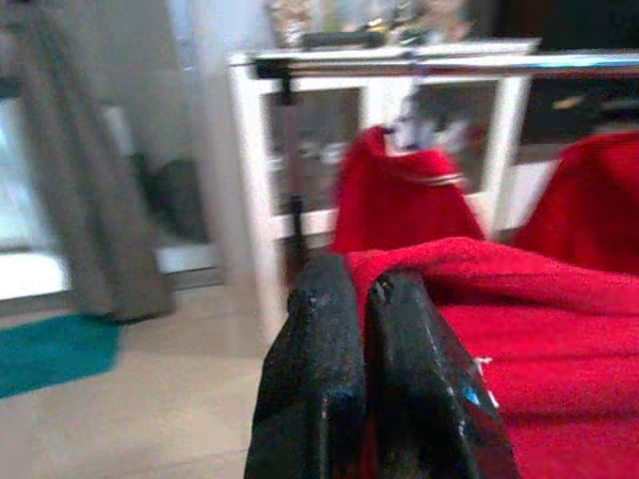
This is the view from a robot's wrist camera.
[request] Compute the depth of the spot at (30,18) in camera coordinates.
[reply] 34.9 inches
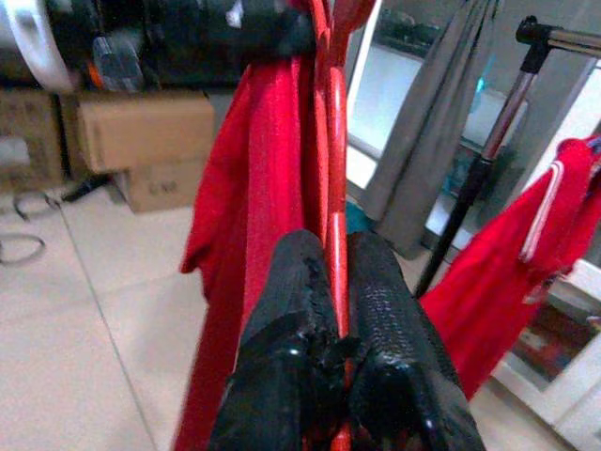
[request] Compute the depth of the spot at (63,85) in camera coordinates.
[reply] 7.4 inches
